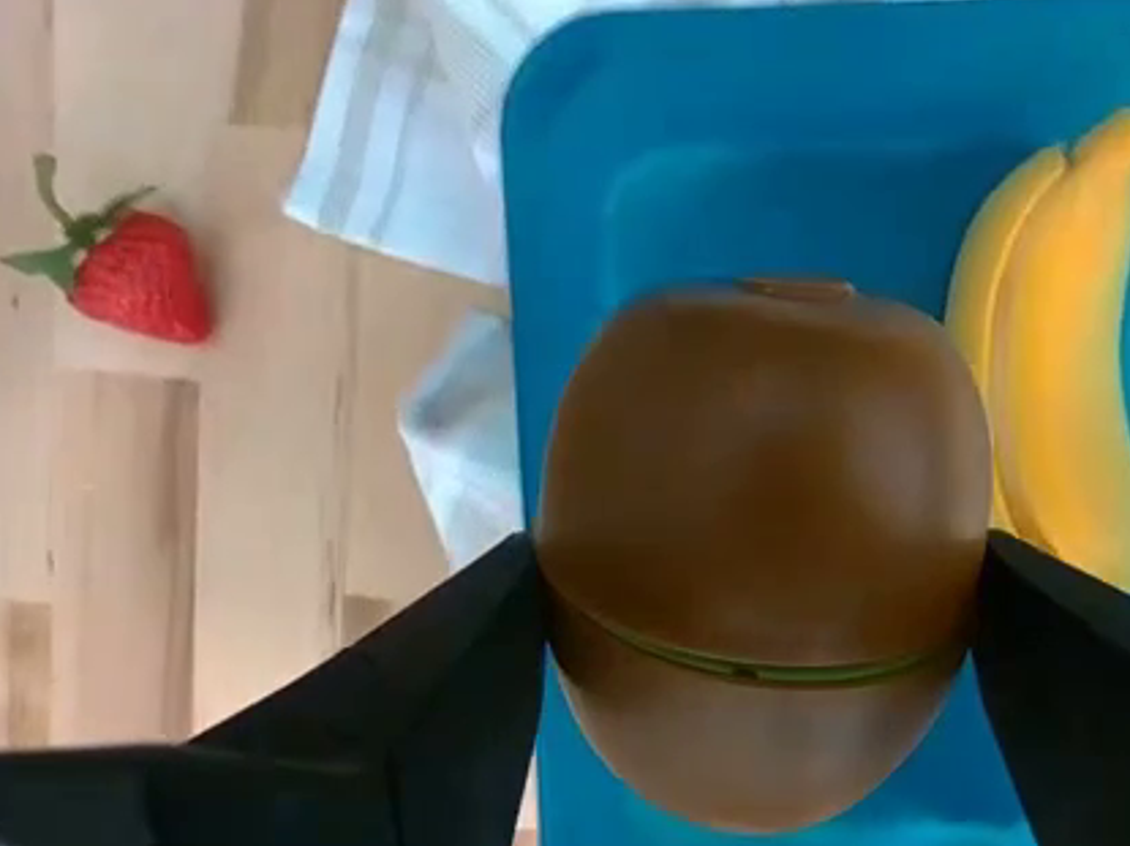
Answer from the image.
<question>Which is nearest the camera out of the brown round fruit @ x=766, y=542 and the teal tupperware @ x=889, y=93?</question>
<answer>The brown round fruit.</answer>
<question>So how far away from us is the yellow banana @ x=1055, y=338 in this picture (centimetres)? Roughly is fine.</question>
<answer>17 cm.</answer>
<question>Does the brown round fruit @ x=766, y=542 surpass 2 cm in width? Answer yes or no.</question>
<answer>Yes.</answer>
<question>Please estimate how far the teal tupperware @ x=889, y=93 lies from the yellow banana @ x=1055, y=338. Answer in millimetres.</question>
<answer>59 mm.</answer>
